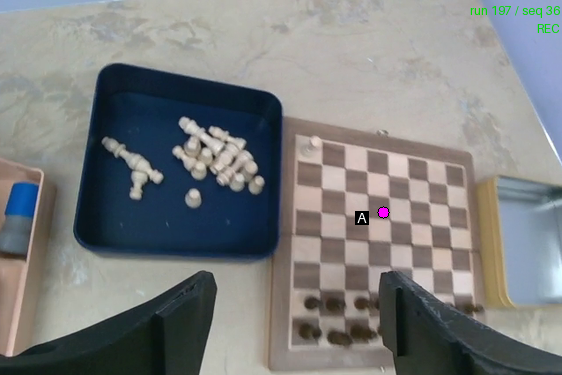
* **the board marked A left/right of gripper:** Right.
